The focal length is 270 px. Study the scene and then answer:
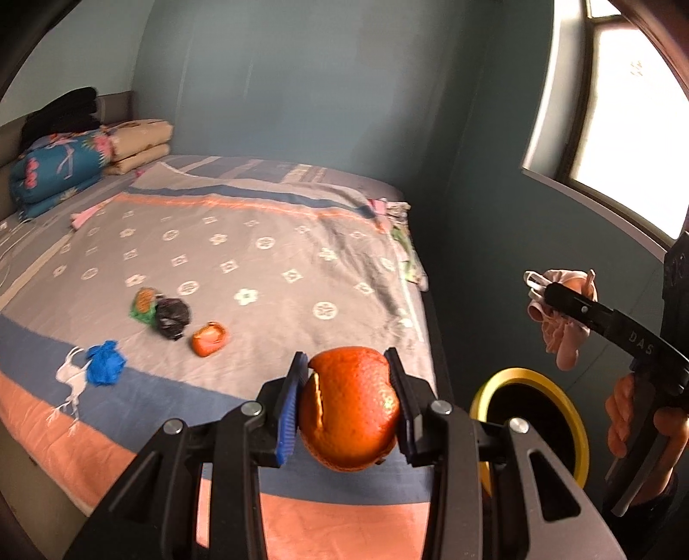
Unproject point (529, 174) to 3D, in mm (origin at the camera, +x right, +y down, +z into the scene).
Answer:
(649, -418, 692)

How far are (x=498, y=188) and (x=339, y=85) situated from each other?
113.1 cm

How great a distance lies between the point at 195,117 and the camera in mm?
1392

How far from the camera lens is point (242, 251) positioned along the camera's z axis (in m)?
0.600

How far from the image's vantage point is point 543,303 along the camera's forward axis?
0.156m

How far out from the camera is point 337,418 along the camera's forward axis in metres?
0.079

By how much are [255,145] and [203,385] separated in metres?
1.708

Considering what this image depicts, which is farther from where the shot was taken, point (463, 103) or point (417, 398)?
point (463, 103)

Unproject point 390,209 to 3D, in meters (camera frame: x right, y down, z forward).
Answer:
(0.180, -0.332, 1.000)

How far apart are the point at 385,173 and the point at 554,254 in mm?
1262

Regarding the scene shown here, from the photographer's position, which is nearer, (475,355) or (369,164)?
(475,355)

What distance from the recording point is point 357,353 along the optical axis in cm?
9.9

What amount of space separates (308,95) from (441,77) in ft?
2.767

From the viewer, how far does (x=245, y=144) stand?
1528mm

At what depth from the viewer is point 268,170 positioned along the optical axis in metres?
1.348

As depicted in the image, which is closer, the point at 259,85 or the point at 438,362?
the point at 438,362

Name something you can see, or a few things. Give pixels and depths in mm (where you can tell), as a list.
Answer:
- peel [349,414]: 79 mm
- bin [577,431]

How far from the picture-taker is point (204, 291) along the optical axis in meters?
0.483
